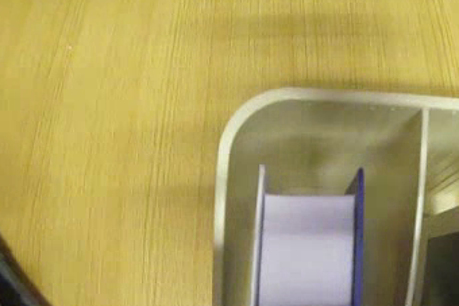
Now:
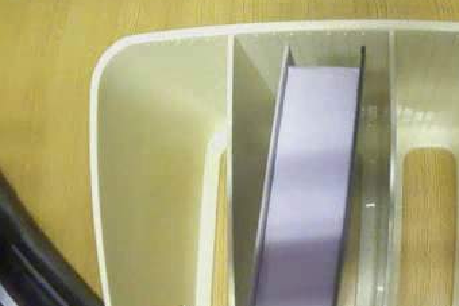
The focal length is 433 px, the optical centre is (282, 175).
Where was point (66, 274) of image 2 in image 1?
out of view
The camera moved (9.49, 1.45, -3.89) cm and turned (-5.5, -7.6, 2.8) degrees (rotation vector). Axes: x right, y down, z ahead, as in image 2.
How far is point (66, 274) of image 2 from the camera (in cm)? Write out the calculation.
Match in image 1: out of view, so can't triangulate
Estimated depth ≈ 38.9 cm
